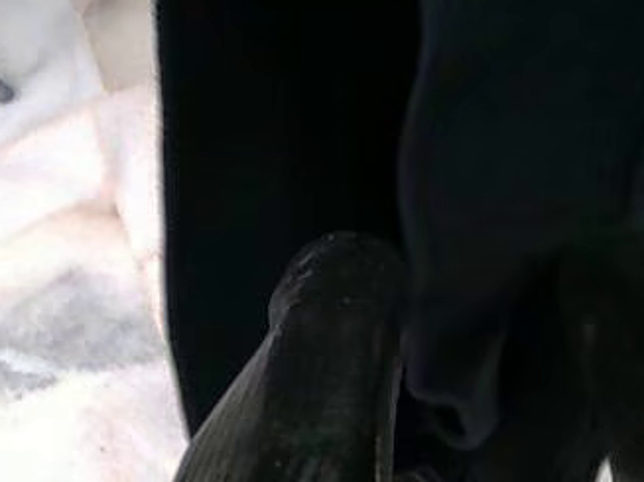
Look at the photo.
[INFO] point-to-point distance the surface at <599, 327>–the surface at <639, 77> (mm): 31
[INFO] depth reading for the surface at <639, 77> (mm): 92
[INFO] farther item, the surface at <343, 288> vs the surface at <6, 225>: surface at <6, 225>
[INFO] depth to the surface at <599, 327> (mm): 81
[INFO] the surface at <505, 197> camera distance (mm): 100
